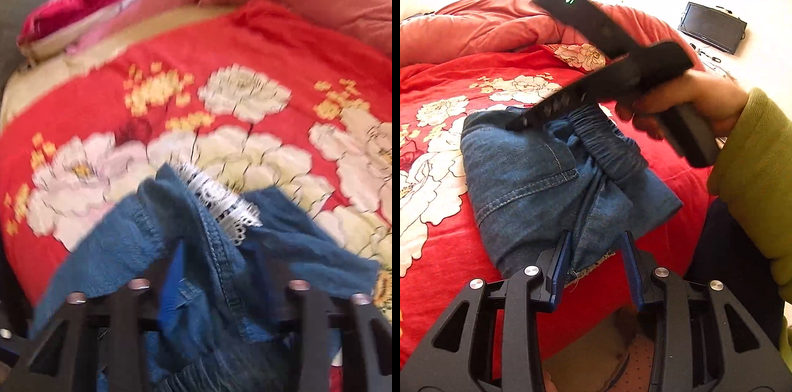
I need to know which is nearer the camera, the surface at (336, 132) or the pants located at (214, 265). pants located at (214, 265)
Give me the range from the camera to the surface at (291, 168). (in m) Number only. 0.179
Is the surface at (250, 319) out past 0.07 metres from the camera? Return a boolean. True
For the surface at (166, 197) and the surface at (281, 276), which is farther from the camera? surface at (166, 197)
